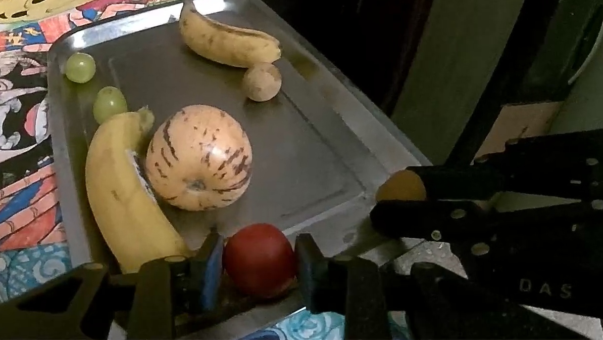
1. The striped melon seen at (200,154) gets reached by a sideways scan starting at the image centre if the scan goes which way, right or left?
left
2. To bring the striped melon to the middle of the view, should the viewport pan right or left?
left
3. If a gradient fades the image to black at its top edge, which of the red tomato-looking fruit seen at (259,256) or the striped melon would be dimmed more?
the striped melon
